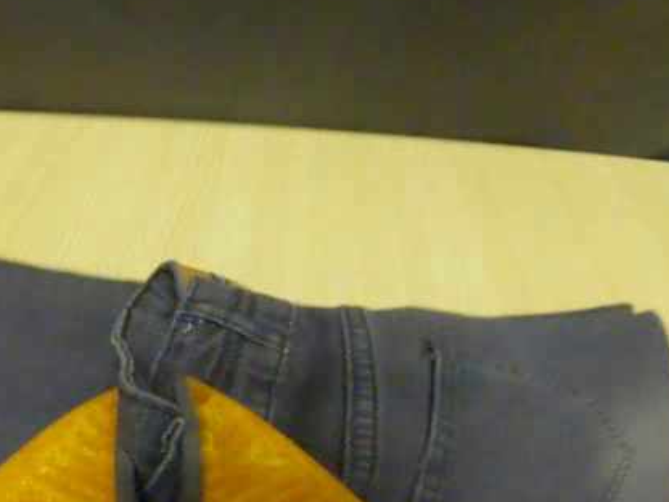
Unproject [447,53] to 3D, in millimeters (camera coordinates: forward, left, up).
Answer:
(364, -97, 161)

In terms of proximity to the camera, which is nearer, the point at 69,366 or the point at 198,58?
the point at 69,366

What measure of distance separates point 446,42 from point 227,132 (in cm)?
20.1

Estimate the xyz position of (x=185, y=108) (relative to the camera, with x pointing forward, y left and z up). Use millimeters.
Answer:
(404, 122, 136)

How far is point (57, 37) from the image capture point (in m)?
0.324

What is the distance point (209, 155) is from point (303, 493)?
1.129ft

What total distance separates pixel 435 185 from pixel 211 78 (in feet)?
0.663

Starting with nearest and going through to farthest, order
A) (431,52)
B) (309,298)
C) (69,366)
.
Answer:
1. (69,366)
2. (309,298)
3. (431,52)

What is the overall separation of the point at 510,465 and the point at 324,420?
9.0 centimetres

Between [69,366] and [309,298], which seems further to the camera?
[309,298]

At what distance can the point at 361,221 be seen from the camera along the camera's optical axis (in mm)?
361

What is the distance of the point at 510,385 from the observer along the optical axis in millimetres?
231

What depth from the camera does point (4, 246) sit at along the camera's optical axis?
0.285 metres

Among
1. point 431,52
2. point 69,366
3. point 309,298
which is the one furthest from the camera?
point 431,52

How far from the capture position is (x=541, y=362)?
0.809 ft

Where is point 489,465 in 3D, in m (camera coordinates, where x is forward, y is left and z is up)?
(0.197, -0.074, -0.102)

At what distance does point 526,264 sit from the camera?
1.163ft

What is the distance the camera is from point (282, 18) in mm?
332

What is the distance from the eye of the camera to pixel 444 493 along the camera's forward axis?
183 millimetres

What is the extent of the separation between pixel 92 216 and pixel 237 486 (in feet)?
0.937

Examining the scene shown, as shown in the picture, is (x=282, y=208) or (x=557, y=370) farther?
(x=282, y=208)

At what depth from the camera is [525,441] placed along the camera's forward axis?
0.682 ft

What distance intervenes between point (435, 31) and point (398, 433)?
30.1 cm
